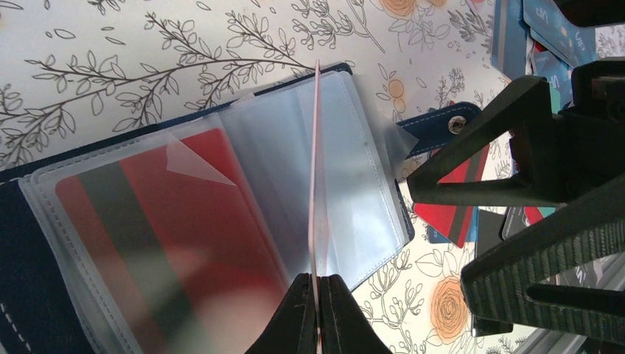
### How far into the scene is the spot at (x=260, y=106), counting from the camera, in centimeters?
12.8cm

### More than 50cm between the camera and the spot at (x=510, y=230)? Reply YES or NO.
NO

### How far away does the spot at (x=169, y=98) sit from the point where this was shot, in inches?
4.7in

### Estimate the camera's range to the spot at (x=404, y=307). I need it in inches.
7.0in

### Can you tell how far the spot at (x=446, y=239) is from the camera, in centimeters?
20.1cm

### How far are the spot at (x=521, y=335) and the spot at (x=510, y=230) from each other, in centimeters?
8.2cm

